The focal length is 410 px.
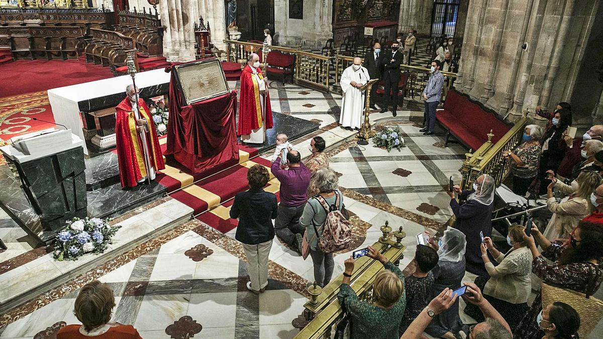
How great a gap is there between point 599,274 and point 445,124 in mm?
5648

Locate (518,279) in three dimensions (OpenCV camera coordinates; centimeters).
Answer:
(191, 97, 358)

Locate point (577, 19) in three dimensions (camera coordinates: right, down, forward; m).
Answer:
(4.29, -2.33, 6.33)

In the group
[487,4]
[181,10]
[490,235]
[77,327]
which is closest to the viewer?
[77,327]

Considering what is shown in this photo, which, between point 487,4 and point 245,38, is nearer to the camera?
point 487,4

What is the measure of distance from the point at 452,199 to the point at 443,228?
116cm

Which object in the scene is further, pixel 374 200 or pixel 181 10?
pixel 181 10

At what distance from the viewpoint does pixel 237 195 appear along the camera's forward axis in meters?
3.84

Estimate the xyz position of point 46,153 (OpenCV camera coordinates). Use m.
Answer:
(-2.88, -0.18, 4.60)

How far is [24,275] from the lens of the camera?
4.28m

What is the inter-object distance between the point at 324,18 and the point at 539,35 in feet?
33.9

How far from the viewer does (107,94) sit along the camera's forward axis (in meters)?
6.53

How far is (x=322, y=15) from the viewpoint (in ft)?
51.8

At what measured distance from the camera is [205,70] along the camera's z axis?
6281mm

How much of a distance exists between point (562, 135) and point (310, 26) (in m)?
11.9

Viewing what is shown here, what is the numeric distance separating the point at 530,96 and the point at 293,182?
4.98 metres

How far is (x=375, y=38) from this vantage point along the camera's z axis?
698 inches

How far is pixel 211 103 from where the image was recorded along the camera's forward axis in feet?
19.7

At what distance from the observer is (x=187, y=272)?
460 cm

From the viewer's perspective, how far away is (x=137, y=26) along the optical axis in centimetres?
1592

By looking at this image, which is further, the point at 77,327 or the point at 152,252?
the point at 152,252

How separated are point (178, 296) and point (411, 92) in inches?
350

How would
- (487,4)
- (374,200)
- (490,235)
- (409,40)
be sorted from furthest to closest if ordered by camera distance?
(409,40) → (487,4) → (374,200) → (490,235)
